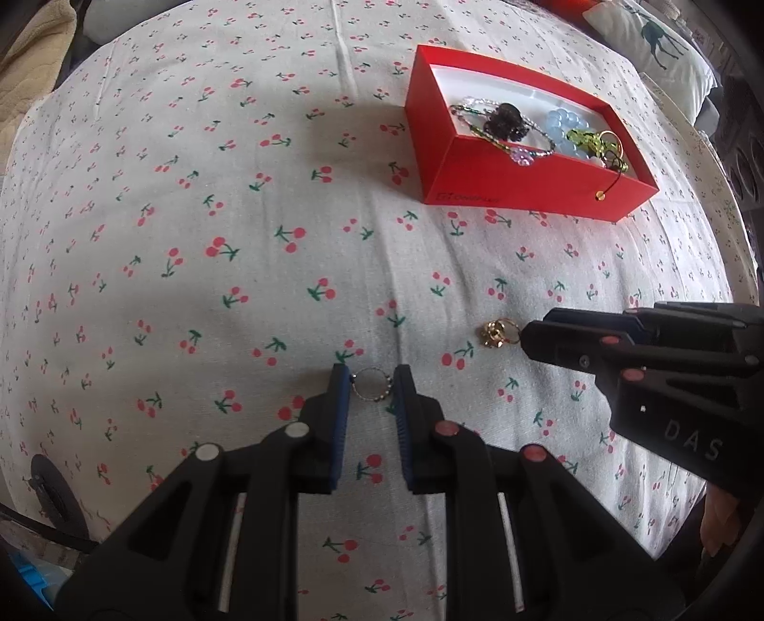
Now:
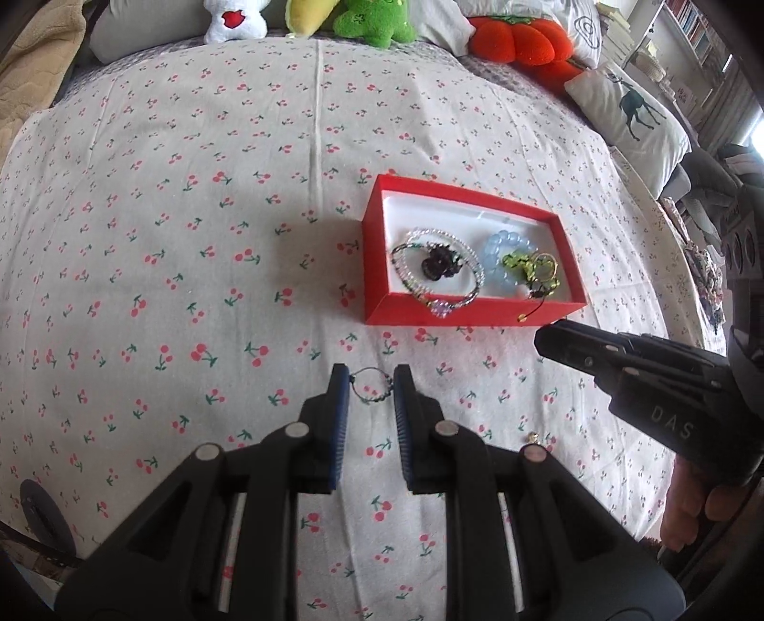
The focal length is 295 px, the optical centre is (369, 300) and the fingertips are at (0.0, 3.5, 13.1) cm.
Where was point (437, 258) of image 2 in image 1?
[500, 118]
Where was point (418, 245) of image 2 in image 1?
[475, 111]
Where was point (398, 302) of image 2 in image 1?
[469, 150]
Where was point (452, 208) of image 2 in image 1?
[504, 84]
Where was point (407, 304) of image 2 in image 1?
[478, 154]
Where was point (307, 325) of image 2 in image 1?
[353, 201]
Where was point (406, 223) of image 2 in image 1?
[457, 94]
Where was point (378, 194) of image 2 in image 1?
[423, 66]
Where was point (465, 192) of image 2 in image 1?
[512, 68]
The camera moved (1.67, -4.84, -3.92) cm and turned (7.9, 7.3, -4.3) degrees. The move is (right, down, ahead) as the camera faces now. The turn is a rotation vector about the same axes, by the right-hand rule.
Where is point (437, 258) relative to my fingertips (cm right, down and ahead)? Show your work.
Same point in image 1: (500, 118)
Lens distortion: too large to triangulate
Depth ≈ 18.5 cm
Right of the camera ≈ 4.4 cm
Down from the camera ≈ -2.8 cm
From the fingertips = (right, down, depth) - fingertips = (4.4, -2.8, 18.5) - (0.0, 3.5, 13.1) = (4.4, -6.3, 5.4) cm
If I closed now, would that point be between the fingertips? no
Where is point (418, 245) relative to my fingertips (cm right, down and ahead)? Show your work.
Same point in image 1: (475, 111)
Lens distortion: too large to triangulate
Depth ≈ 19.9 cm
Right of the camera = (x - centre x) * depth / focal length = (418 - 369) * 19.9 / 295 = 3.3 cm
Down from the camera = (y - centre y) * depth / focal length = (245 - 300) * 19.9 / 295 = -3.7 cm
From the fingertips = (right, down, depth) - fingertips = (3.3, -3.7, 19.9) - (0.0, 3.5, 13.1) = (3.3, -7.2, 6.8) cm
If I closed now, would that point be between the fingertips? no
